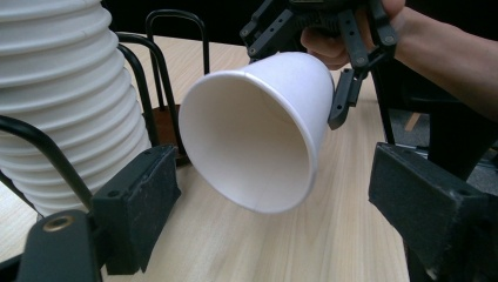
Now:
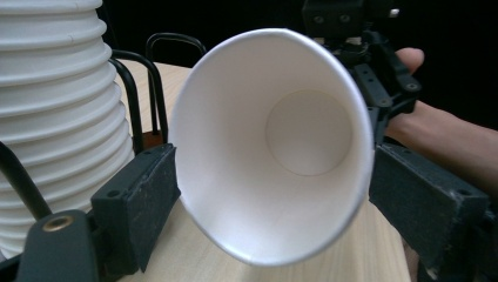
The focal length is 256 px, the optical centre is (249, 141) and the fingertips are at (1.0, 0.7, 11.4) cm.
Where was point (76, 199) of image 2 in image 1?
[103, 175]
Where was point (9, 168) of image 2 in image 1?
[50, 152]
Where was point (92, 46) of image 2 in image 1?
[102, 37]
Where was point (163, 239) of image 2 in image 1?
[180, 205]
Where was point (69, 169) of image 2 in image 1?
[94, 150]
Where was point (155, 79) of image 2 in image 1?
[158, 57]
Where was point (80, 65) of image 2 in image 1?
[94, 56]
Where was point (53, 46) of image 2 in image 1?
[70, 42]
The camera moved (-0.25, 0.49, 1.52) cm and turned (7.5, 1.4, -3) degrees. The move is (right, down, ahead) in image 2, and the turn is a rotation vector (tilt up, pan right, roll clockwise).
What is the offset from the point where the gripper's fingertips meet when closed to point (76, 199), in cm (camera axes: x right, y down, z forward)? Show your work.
In image 1: (103, 175)
Lens distortion: small, but the shift is too small to rely on once the turn is undone
Depth by eye: about 13.9 cm
Right of the camera = (x - centre x) * depth / focal length = (76 - 249) * 13.9 / 256 = -9.4 cm
Down from the camera = (y - centre y) * depth / focal length = (199 - 141) * 13.9 / 256 = 3.1 cm
From the fingertips = (right, down, depth) - fingertips = (-9.4, 3.1, 13.9) - (1.0, 0.7, 11.4) = (-10.4, 2.4, 2.5) cm
Would closing now pinch that exact spot? no
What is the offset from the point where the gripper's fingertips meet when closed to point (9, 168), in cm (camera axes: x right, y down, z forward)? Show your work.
In image 1: (50, 152)
Lens distortion: small
Without the rotation = (50, 152) rotated by (-7.5, -1.4, 3) degrees = (36, 175)
Parallax in x = 36 - 9 = 27 px
Pixels from centre = 36 - 249 = -213 px
Depth = (focal length * move right - pixels from centre * move ahead) / parallax = (256 * (-0.25) - (-213) * 1.52) / 27 = (-64 - (-323.76)) / 27 = 259.76 / 27 = 9.6 cm
Right of the camera = (x - centre x) * depth / focal length = (9 - 249) * 9.6 / 256 = -9.0 cm
Down from the camera = (y - centre y) * depth / focal length = (168 - 141) * 9.6 / 256 = 1.0 cm
From the fingertips = (right, down, depth) - fingertips = (-9.0, 1.0, 9.6) - (1.0, 0.7, 11.4) = (-10.0, 0.3, -1.8) cm
Would closing now pinch that exact spot? no
